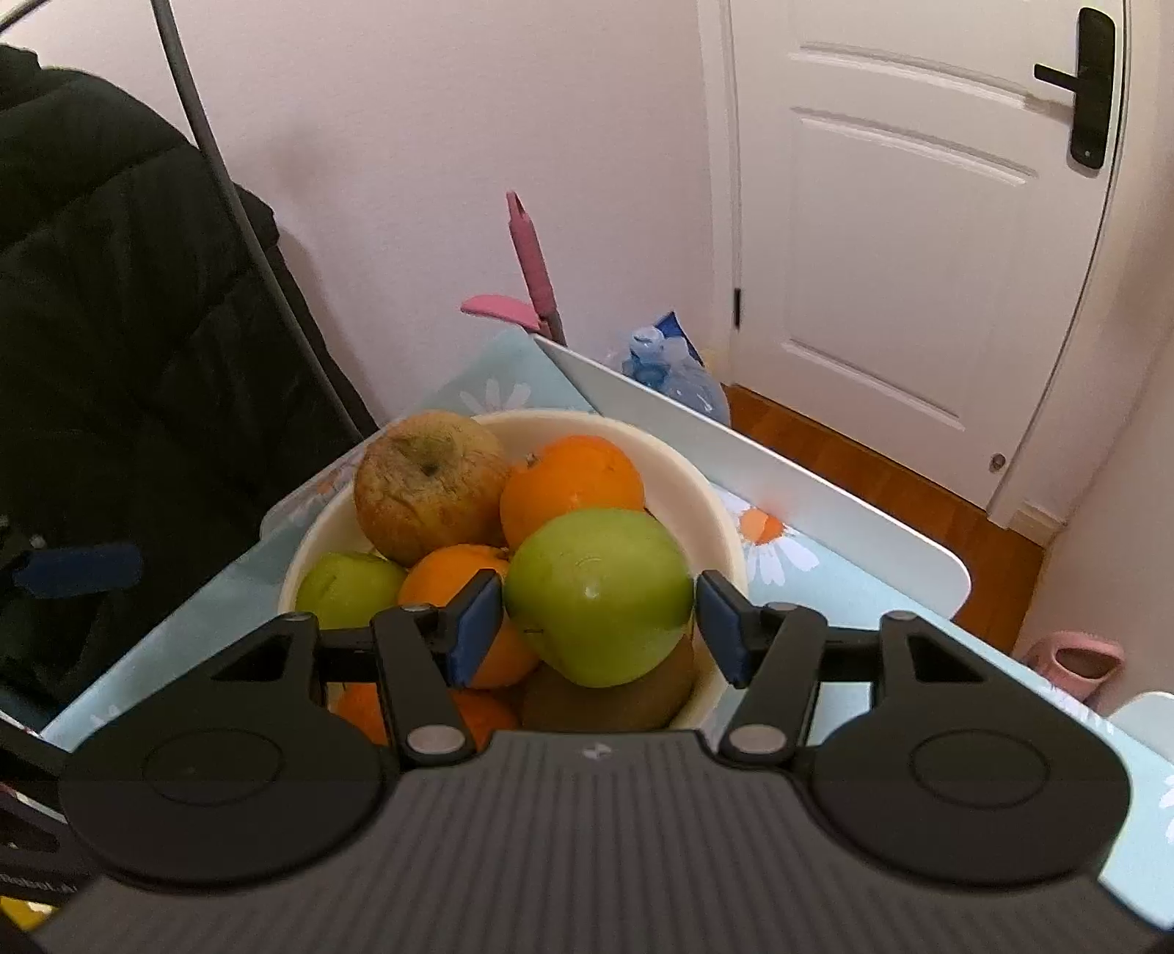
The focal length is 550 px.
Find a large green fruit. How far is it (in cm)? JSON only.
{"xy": [601, 584], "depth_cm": 12.2}
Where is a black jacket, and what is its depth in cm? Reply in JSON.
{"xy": [161, 405], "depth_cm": 38.2}
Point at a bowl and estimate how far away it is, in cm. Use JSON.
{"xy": [679, 494], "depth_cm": 24.1}
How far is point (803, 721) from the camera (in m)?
0.060
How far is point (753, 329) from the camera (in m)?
1.323
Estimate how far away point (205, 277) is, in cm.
40.8
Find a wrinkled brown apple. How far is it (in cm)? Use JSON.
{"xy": [430, 481], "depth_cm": 21.5}
